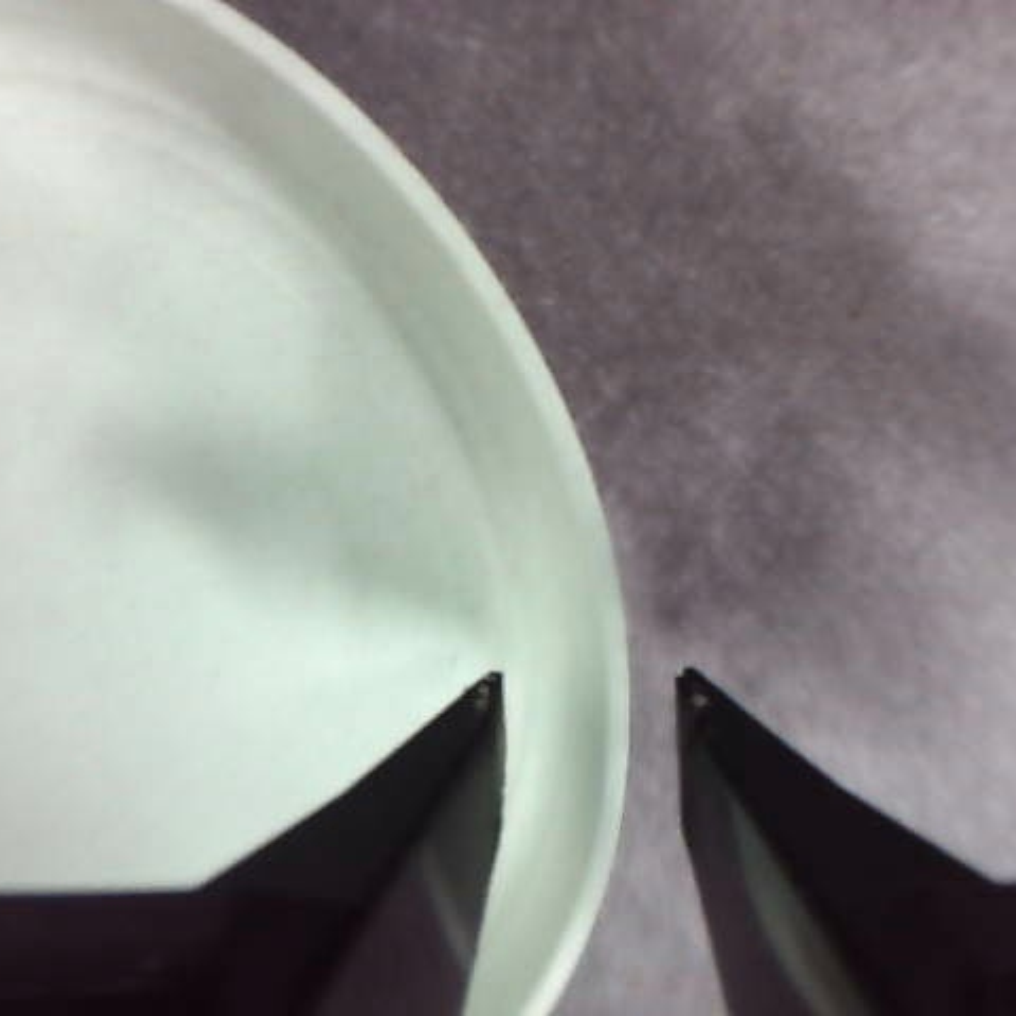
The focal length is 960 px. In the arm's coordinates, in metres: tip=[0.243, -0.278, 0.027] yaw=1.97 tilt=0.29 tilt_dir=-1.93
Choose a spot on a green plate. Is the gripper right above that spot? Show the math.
Green plate: at (195, 468)
Spot straight below the gripper: (593, 698)
Gap right in the picture ≈ -0.068 m
Gap up in the picture ≈ 0.030 m
Picture right, in the arm's axes = (cos(yaw), sin(yaw)) = (cos(1.97), sin(1.97)) = (-0.389, 0.921)
Picture up, in the arm's axes = (-sin(yaw), cos(yaw)) = (-0.921, -0.389)
Move = gap right × picture right + gap up × picture up = -0.068 × (-0.389, 0.921) + 0.030 × (-0.921, -0.389) = (-0.001, -0.074) m
New position = tip + move = (0.243, -0.278) + (-0.001, -0.074) = (0.242, -0.352) m
Length of the move = √((-0.001)² + (-0.074)²) = 0.074 m
Lined up (within 0.02 m)? 0.074 ≥ 0.02, so no
